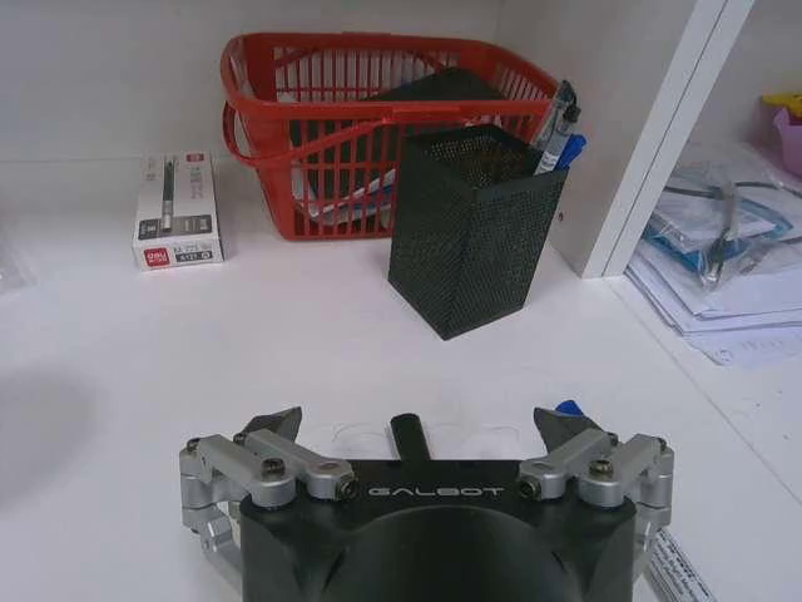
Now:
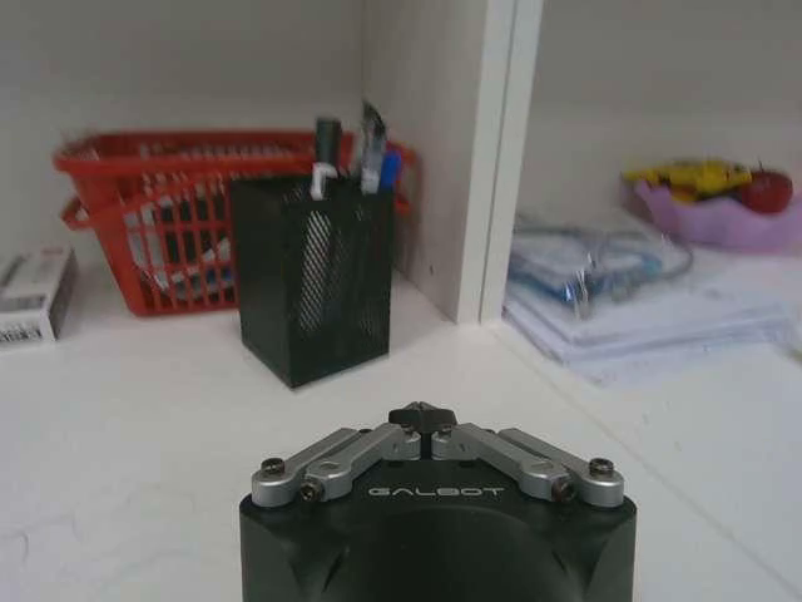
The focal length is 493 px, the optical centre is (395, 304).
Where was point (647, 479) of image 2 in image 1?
[756, 467]
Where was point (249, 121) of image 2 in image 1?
[383, 23]
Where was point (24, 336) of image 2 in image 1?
[199, 257]
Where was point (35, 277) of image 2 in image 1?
[193, 191]
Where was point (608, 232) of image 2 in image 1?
[739, 179]
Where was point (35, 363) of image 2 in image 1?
[214, 285]
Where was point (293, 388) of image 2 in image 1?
[444, 338]
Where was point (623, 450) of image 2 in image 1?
[731, 433]
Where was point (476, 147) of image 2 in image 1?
[651, 116]
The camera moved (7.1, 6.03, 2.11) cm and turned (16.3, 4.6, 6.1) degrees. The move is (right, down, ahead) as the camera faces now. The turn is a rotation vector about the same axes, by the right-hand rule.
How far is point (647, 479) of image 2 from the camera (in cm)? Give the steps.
Match in image 1: (756, 467)
Lens distortion: small
With the camera's turn undone = (756, 467) rotated by (-16.3, -4.6, -6.1) degrees = (764, 584)
Shift in x = 764 - 647 = 117 px
Pixels from centre = 764 - 395 = 369 px
Depth = (focal length * move right - pixels from centre * move ahead) / shift = (493 * 7.1 - 369 * 2.11) / 117 = (3500.3 - 778.59) / 117 = 2721.71 / 117 = 23.3 cm
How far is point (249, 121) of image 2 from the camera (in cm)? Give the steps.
Match in image 1: (383, 23)
Lens distortion: small
With the camera's turn undone = (383, 23) rotated by (-16.3, -4.6, -6.1) degrees = (327, 190)
Shift in x = 327 - 249 = 78 px
Pixels from centre = 327 - 395 = -68 px
Depth = (focal length * move right - pixels from centre * move ahead) / shift = (493 * 7.1 - (-68) * 2.11) / 78 = (3500.3 - (-143.48)) / 78 = 3643.78 / 78 = 46.7 cm
